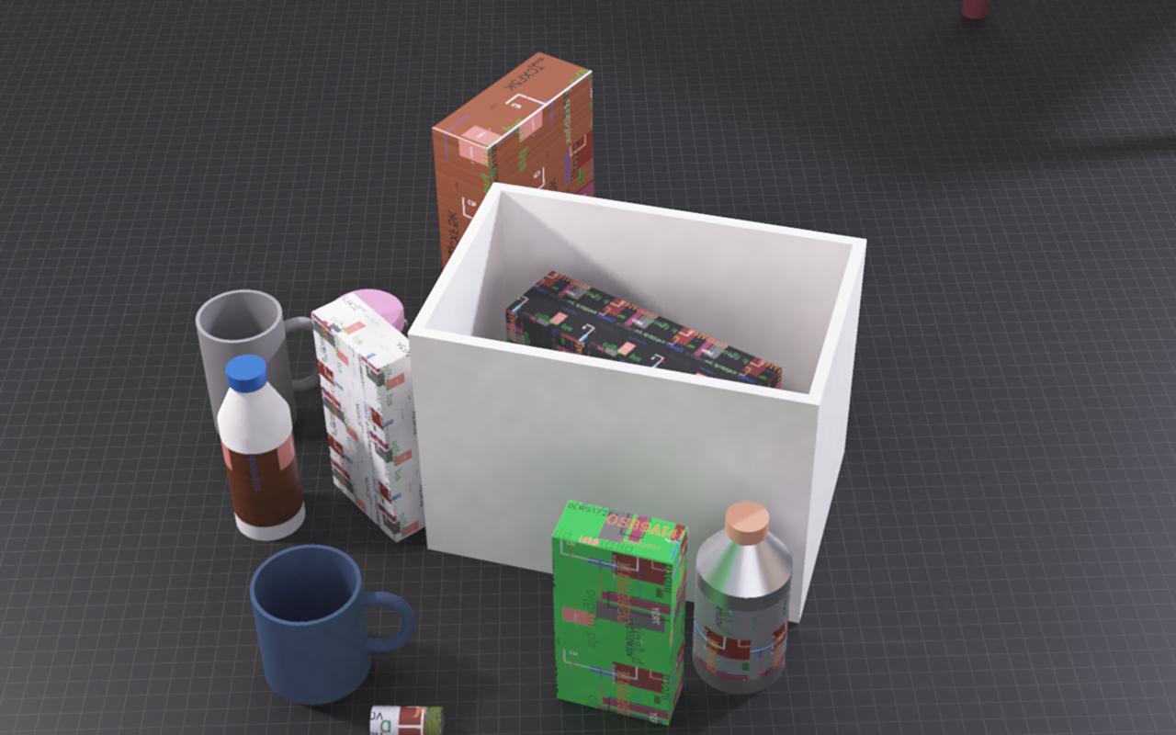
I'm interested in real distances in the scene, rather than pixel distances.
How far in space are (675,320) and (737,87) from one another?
57.3cm

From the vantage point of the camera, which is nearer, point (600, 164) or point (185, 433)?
point (185, 433)

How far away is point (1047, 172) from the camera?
73.84 inches

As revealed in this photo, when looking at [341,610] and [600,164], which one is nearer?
[341,610]

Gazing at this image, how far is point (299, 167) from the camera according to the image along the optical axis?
6.221 ft

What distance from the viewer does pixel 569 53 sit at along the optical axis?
6.779 ft

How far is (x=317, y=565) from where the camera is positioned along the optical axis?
1.37m

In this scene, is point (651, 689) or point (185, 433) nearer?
point (651, 689)

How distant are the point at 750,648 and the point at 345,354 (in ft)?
1.23

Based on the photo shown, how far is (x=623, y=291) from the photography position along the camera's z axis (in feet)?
4.93

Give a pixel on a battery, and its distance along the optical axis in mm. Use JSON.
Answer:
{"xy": [407, 720], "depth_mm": 1309}

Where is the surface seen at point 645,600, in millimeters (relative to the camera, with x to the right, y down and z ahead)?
(39, 158, 1258)

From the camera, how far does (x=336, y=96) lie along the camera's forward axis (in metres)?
2.00

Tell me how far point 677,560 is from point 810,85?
89.9cm

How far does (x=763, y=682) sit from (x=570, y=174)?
0.52 meters

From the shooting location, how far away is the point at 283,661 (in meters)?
1.33

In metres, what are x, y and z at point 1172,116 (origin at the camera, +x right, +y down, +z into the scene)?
(0.618, -0.265, 1.954)

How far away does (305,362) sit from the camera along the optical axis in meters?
1.66
